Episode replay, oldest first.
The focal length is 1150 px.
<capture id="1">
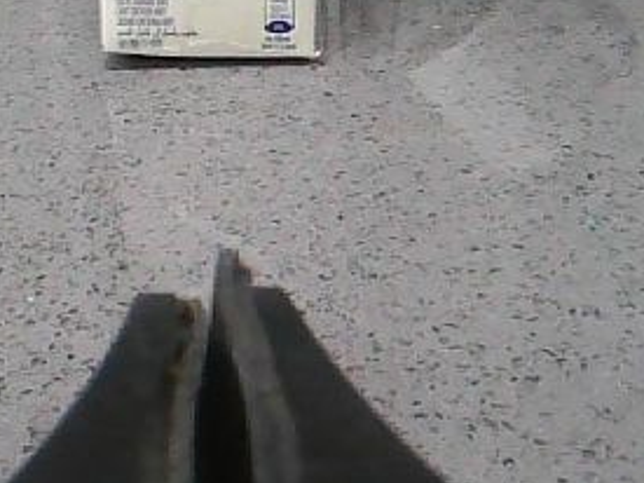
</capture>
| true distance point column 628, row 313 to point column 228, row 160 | 12.0 centimeters |
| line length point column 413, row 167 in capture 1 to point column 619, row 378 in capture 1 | 9.9 centimeters |
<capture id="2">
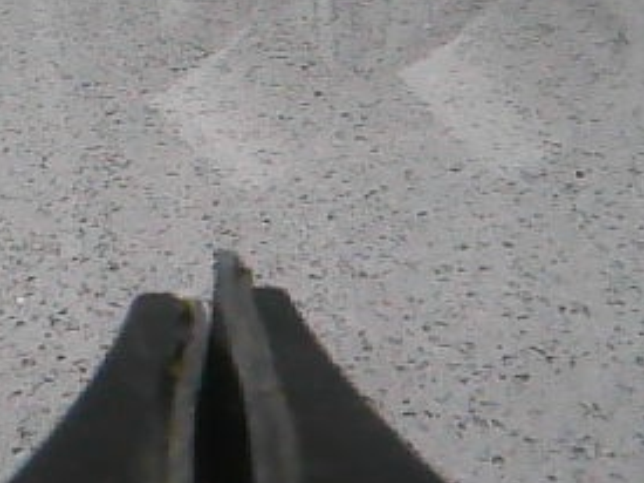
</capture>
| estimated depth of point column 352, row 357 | 25.4 centimeters |
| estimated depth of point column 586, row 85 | 37.6 centimeters |
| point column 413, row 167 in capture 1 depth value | 32.8 centimeters |
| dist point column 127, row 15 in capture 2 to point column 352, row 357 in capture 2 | 22.6 centimeters |
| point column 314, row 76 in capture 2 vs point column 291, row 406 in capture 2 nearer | point column 291, row 406 in capture 2 |
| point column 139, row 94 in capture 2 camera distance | 37.0 centimeters |
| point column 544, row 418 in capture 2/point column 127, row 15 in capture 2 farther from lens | point column 127, row 15 in capture 2 |
